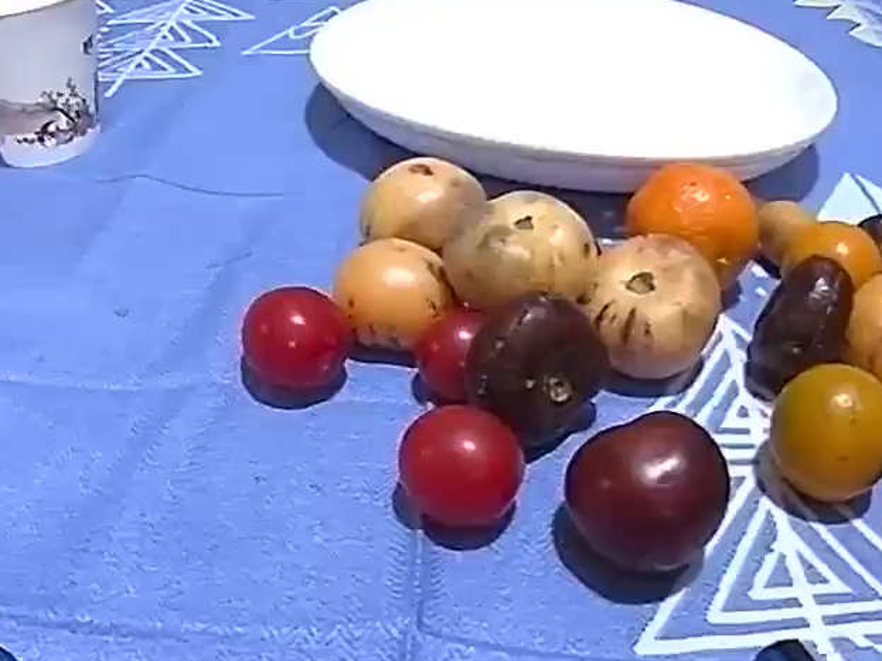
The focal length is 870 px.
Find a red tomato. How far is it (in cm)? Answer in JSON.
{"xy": [455, 456], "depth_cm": 20.8}
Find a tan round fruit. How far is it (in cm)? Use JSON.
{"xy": [651, 303], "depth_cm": 24.7}
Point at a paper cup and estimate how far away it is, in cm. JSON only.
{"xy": [30, 29], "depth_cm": 33.5}
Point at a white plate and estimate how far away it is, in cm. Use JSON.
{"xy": [574, 87], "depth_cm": 42.5}
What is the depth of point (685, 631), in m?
0.192
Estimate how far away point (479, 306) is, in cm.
24.8
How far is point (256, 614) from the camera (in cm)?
19.9
